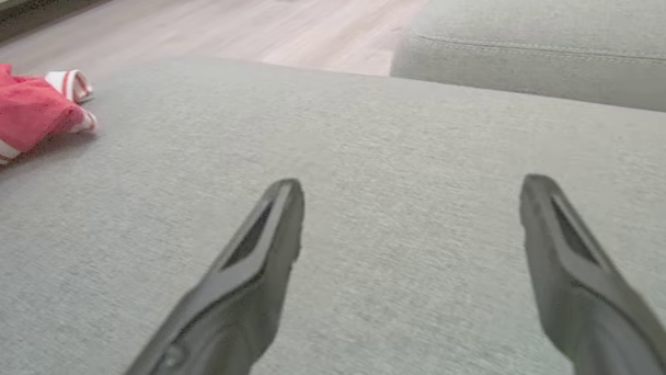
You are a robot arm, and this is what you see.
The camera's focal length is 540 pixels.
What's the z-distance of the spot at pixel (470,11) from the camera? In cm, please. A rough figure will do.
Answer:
57
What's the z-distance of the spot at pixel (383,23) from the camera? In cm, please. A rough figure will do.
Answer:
155
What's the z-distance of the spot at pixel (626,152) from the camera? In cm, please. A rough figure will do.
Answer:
28
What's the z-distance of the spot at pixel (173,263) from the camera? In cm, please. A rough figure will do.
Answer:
28
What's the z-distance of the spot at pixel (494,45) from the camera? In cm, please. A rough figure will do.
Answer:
53
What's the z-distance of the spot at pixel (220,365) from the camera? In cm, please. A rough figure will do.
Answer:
7
